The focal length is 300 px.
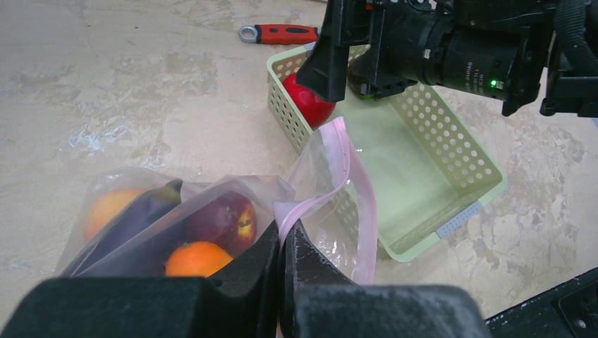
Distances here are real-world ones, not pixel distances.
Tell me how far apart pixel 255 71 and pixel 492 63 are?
1.122ft

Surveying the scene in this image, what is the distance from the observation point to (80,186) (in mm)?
351

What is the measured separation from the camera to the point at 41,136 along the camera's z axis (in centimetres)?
36.3

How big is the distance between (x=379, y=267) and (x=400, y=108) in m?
0.256

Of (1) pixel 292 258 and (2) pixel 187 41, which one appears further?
(2) pixel 187 41

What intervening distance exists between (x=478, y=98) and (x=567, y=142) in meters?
0.193

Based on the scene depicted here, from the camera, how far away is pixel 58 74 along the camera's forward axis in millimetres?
398

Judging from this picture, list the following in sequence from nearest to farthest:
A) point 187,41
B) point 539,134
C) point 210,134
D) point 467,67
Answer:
point 467,67
point 210,134
point 187,41
point 539,134

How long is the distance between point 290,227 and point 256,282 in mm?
52

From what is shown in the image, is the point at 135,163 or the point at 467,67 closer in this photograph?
the point at 467,67

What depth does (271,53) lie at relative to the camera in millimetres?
492

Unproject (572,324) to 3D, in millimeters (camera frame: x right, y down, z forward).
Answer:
(371, 211, 415)

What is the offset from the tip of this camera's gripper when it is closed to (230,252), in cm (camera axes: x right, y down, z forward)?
(-5.8, 4.8, 12.4)

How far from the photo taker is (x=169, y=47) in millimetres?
453

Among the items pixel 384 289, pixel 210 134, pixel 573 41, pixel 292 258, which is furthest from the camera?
pixel 210 134

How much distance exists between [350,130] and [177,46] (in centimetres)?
29.4

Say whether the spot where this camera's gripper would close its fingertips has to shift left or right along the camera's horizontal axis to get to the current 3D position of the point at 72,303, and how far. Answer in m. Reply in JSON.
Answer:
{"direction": "left", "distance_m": 0.016}

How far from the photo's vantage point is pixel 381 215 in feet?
1.386

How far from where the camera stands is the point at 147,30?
0.456m

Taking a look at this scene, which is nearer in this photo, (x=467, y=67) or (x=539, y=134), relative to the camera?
(x=467, y=67)

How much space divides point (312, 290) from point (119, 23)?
21.82 inches

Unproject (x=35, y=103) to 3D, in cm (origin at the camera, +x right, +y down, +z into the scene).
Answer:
(-33.7, -8.6, 37.7)

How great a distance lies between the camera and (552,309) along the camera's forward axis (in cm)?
42.0

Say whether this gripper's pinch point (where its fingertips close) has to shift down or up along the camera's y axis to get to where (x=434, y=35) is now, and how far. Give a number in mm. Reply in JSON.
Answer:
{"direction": "up", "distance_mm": 129}

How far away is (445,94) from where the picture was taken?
1.791 ft

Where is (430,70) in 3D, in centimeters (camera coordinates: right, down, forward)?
(10.3, -8.3, 24.4)

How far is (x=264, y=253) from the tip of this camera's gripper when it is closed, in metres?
0.054
